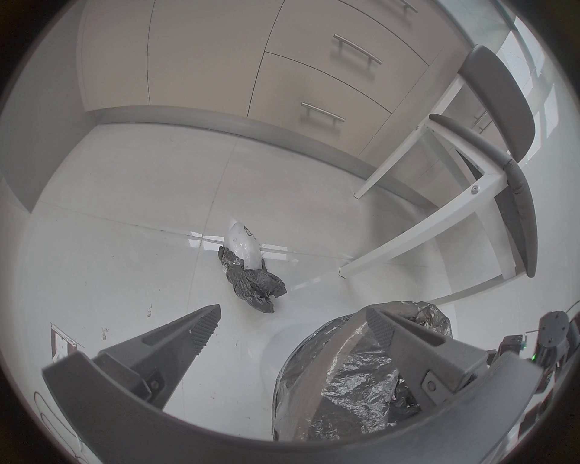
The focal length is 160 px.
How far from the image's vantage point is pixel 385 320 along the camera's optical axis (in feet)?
0.229

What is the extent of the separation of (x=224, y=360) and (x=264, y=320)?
0.117 meters

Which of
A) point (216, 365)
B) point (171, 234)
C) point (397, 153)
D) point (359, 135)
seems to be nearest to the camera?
point (216, 365)

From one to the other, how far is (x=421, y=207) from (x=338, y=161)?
2.532 ft

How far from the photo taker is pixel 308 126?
0.481m

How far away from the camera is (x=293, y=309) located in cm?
33.8

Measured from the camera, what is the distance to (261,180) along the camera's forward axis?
48.5 centimetres

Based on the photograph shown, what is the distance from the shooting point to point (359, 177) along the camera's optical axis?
2.406 ft

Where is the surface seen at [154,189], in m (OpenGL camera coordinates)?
(-0.374, 0.119, -0.339)

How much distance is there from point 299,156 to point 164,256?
23.79 inches

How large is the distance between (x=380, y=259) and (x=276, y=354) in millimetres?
303

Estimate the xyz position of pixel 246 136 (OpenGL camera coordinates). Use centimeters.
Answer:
(-17.9, 39.5, -56.6)

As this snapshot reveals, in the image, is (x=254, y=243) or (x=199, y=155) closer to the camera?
(x=254, y=243)

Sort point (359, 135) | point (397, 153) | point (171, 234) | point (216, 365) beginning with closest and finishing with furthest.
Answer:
point (216, 365) < point (171, 234) < point (397, 153) < point (359, 135)

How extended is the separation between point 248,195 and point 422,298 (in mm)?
809

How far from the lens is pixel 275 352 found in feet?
0.920

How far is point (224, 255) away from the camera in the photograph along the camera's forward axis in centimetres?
28.8

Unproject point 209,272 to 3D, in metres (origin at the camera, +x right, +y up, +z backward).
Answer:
(-0.175, -0.087, -0.310)

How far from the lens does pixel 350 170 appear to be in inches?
28.04

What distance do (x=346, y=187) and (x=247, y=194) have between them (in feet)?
1.396

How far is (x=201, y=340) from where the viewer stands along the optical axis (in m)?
0.069

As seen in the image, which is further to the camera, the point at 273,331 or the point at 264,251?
the point at 264,251
